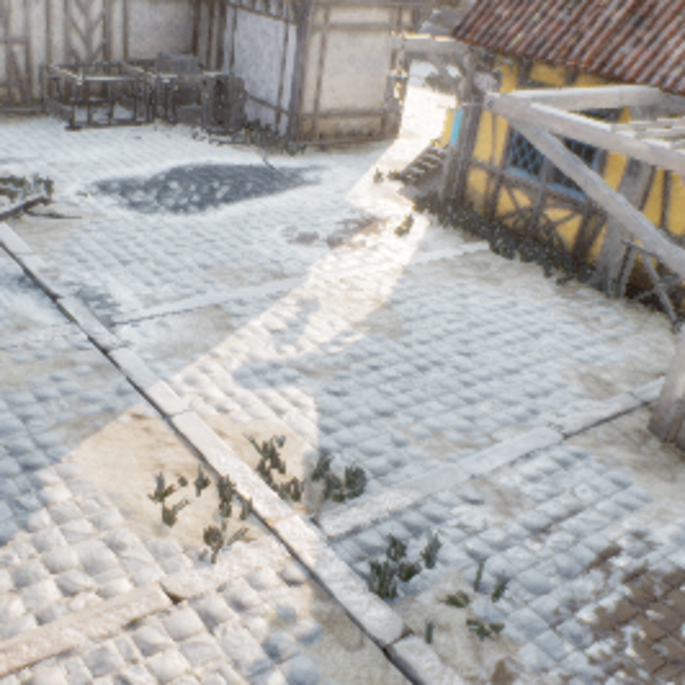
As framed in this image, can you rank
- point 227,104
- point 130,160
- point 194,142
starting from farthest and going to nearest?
point 227,104 → point 194,142 → point 130,160

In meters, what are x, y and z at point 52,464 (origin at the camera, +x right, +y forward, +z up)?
(-2.58, 7.11, -1.07)

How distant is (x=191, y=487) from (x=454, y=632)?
2.49 m

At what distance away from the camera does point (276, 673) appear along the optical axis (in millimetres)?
5578

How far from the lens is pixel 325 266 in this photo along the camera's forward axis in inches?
468

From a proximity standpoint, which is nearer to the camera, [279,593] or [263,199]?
[279,593]

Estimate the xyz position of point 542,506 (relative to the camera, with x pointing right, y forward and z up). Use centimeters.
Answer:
(176, 765, -146)

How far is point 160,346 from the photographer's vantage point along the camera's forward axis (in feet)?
30.2

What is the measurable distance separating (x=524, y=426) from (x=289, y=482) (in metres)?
2.91

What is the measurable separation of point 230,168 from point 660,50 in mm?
7648

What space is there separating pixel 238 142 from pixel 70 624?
12.9 m

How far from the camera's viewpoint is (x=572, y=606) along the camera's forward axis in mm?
6583

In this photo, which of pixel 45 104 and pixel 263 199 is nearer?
pixel 263 199

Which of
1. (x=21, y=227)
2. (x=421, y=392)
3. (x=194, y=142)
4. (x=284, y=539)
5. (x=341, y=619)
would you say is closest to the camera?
(x=341, y=619)

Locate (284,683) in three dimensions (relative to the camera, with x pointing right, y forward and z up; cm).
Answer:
(-41, 552, -226)

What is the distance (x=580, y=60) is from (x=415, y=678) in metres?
9.08

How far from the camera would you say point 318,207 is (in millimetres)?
14136

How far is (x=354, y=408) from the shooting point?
864 centimetres

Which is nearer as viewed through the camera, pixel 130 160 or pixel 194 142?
pixel 130 160

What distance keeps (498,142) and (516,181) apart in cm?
73

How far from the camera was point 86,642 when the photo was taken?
18.2ft

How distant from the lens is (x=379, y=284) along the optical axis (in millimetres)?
11561

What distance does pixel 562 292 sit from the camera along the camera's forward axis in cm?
1220
